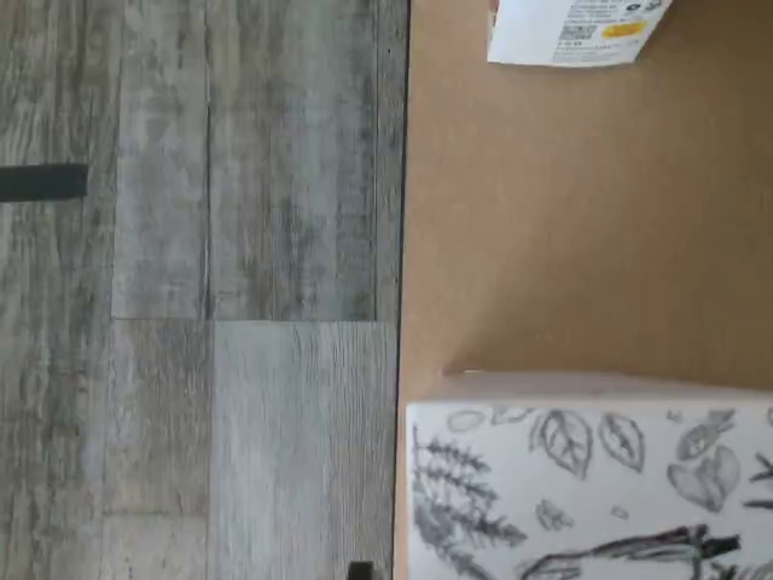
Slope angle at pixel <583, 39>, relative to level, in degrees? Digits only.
90

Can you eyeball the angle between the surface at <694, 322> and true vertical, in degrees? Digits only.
90

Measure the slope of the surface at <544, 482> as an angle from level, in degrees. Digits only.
7

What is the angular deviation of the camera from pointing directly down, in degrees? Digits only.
7

